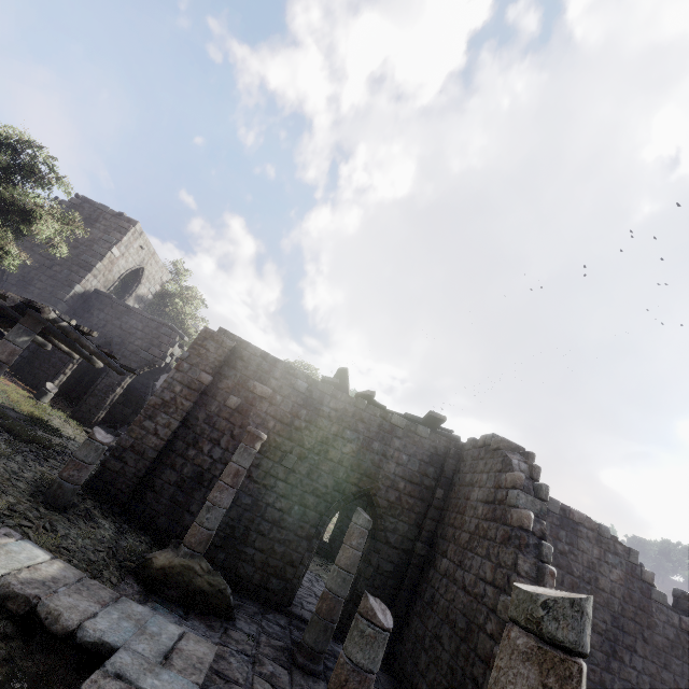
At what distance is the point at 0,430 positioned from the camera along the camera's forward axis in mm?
10180

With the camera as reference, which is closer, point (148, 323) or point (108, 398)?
point (108, 398)

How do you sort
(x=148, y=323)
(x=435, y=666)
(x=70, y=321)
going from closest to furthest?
1. (x=435, y=666)
2. (x=70, y=321)
3. (x=148, y=323)

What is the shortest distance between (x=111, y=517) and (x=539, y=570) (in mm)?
10949

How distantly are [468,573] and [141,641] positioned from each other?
22.3 ft

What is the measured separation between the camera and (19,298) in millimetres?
9188

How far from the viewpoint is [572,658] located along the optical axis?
2236mm

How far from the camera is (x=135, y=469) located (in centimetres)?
1077

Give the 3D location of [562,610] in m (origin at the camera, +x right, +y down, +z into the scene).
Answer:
(1.48, 1.81, 2.34)

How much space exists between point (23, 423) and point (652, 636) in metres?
22.3

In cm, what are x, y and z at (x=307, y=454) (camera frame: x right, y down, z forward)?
(-129, 382, 1194)

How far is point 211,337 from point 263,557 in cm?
744

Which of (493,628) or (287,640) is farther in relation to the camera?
(287,640)

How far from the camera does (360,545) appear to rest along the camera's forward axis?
8422 mm

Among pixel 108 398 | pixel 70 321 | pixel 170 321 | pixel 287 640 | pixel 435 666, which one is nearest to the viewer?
pixel 435 666

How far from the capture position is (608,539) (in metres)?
12.2

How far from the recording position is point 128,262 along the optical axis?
70.9 feet

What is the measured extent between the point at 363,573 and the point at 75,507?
8.31 metres

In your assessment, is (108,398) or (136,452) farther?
(108,398)

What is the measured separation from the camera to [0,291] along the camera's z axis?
9.16m

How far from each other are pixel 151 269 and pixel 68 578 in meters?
22.2

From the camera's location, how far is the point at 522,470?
27.9 feet

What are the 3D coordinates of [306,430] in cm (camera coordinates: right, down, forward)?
(-136, 304, 1224)
